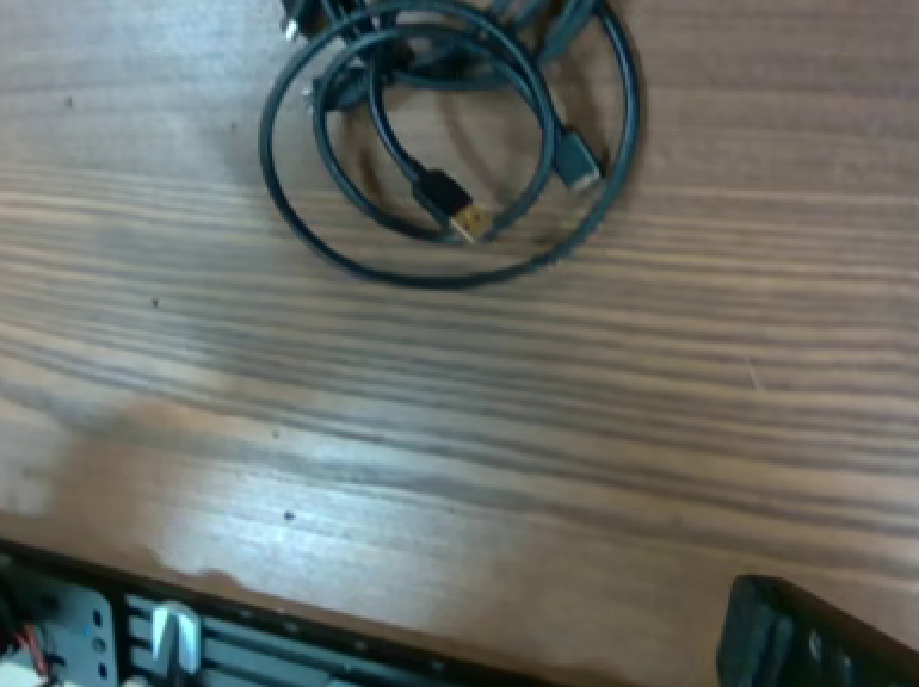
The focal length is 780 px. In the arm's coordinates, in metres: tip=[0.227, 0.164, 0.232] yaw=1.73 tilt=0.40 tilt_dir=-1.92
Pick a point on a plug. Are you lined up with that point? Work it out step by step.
Plug: pixel (442, 196)
Going straight down, the gripper lands at: (580, 284)
Error right in the image ≈ -0.049 m
Error up in the image ≈ 0.036 m
Image right, in the arm's axes = (cos(yaw), sin(yaw)) = (cos(1.73), sin(1.73)) = (-0.159, 0.987)
Image up, in the arm's axes = (-sin(yaw), cos(yaw)) = (-0.987, -0.159)
Move = error right * image right + error up * image up = -0.049 * (-0.159, 0.987) + 0.036 * (-0.987, -0.159) = (-0.028, -0.054) m
Goal = tip + move = (0.227, 0.164) + (-0.028, -0.054) = (0.199, 0.110) m
Length of the move = sqrt((-0.028)^2 + (-0.054)^2) = 0.061 m
Lined up (within 0.02 m)? 0.061 >= 0.02, so no
